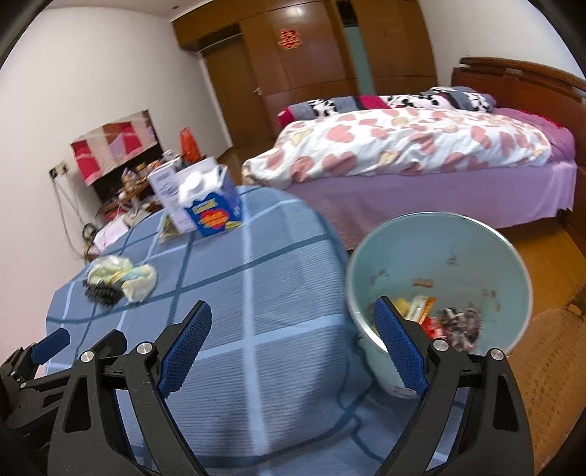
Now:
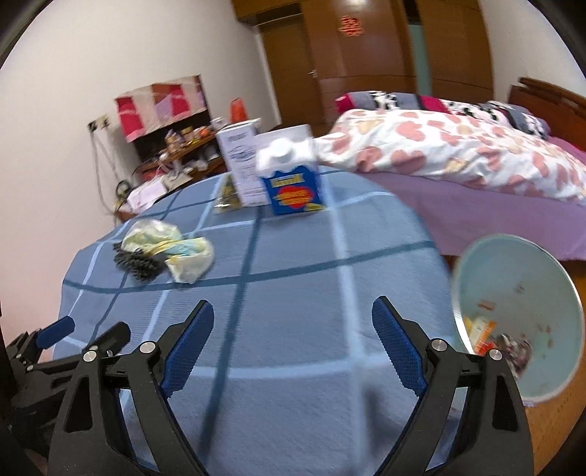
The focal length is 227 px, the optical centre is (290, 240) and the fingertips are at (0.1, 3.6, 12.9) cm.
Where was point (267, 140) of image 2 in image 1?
[183, 176]
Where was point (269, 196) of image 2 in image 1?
[195, 222]
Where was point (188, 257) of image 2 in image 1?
[136, 280]
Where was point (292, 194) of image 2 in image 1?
[212, 217]
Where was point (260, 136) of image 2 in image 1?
[179, 173]
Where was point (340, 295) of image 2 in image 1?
[242, 292]
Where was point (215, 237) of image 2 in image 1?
[158, 262]
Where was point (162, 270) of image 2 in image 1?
[121, 295]
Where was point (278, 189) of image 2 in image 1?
[200, 215]
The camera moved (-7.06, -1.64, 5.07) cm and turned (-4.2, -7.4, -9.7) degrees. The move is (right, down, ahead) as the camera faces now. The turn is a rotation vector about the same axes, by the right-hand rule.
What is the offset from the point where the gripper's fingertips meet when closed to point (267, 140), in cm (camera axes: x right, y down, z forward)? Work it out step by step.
Same point in image 1: (183, 176)
Lens distortion: too large to triangulate
Depth by eye ~ 26.7 cm
Right of the camera ~ -2.8 cm
Down from the camera ~ -12.6 cm
Offset = (right, down, depth) - fingertips = (-2.8, -12.6, 26.7) - (0.1, 3.6, 12.9) = (-2.9, -16.2, 13.8) cm
Between the fingers? no
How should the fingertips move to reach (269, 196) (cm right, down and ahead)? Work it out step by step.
Same point in image 1: (195, 222)
Lens distortion: too large to triangulate
Depth by eye ~ 29.9 cm
Right of the camera = (x - centre x) * depth / focal length = (269 - 290) * 29.9 / 227 = -2.8 cm
Down from the camera = (y - centre y) * depth / focal length = (196 - 240) * 29.9 / 227 = -5.8 cm
Offset = (right, down, depth) - fingertips = (-2.8, -5.8, 29.9) - (0.1, 3.6, 12.9) = (-2.9, -9.4, 17.0) cm
Between the fingers? no
